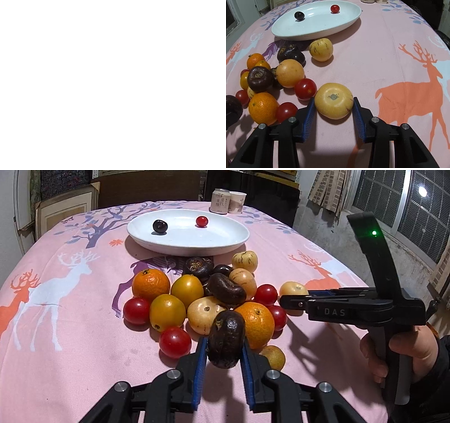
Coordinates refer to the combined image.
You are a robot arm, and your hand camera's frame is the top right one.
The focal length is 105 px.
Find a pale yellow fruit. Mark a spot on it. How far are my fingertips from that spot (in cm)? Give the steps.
Where the fingertips would meet: pixel (335, 102), depth ≈ 12.9 cm
Pale yellow fruit: pixel (333, 100), depth ≈ 10.4 cm
Ahead = object depth - fingertip depth = 10.4 - 12.9 = -2.5 cm
Right of the fingertips ≈ -0.2 cm
Down from the fingertips ≈ -0.9 cm
Total distance = sqrt(ahead^2 + right^2 + down^2) = sqrt((-2.5)^2 + (-0.2)^2 + (-0.9)^2) = 2.7 cm
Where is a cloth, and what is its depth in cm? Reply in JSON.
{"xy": [410, 52], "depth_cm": 16.8}
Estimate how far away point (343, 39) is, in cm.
21.3
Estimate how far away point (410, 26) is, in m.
0.23
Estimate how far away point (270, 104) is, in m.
0.11
